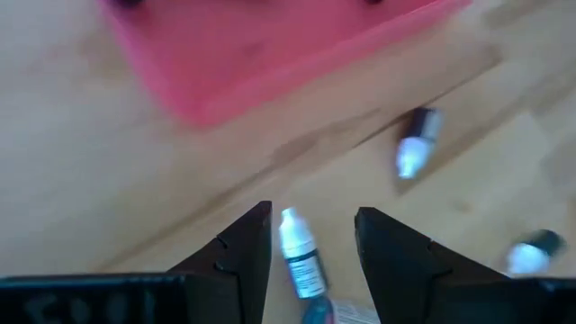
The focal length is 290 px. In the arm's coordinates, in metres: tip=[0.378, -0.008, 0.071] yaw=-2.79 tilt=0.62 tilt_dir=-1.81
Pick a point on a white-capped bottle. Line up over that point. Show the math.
White-capped bottle: at (301, 256)
Where the gripper would land: (267, 215)
Gap right in the picture ≈ 0.014 m
Gap up in the picture ≈ -0.022 m
Picture right, in the arm's axes = (cos(yaw), sin(yaw)) = (cos(-2.79), sin(-2.79)) = (-0.939, -0.344)
Picture up, in the arm's axes = (-sin(yaw), cos(yaw)) = (0.344, -0.939)
Move = gap right × picture right + gap up × picture up = 0.014 × (-0.939, -0.344) + (-0.022) × (0.344, -0.939) = (-0.021, 0.016) m
Goal = tip + move = (0.378, -0.008) + (-0.021, 0.016) = (0.357, 0.008) m
Length of the move = √((-0.021)² + 0.016²) = 0.026 m
Lined up before moving (within 0.02 m)? 0.026 ≥ 0.02, so no
